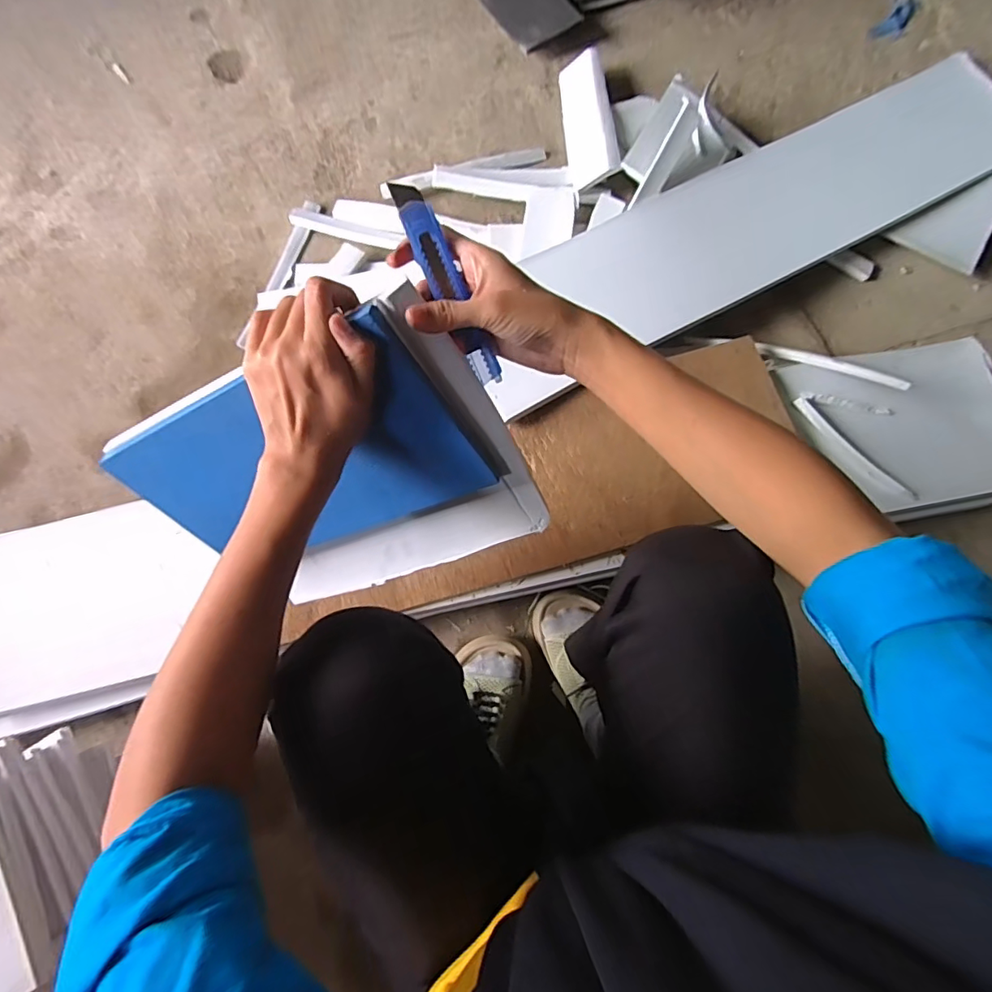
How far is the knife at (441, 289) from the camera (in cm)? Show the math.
Opposite edges: (399, 183), (495, 382)
Real size across the line of sight ~ 14.6 cm
Apparent size = sqrt((495 - 399)**2 + (382 - 183)**2) = 221 px
Focal length ~ 530 px
Depth = focal length * real size / apparent size = 530 * 14.6 / 221 = 35.0 cm
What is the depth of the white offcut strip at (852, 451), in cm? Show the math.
Opposite edges: (800, 395), (910, 502)
Real size across the line of sight ~ 19.8 cm
Apparent size = sqrt((910 - 800)**2 + (502 - 395)**2) = 153 px
Depth = focal length * real size / apparent size = 530 * 19.8 / 153 = 68.6 cm
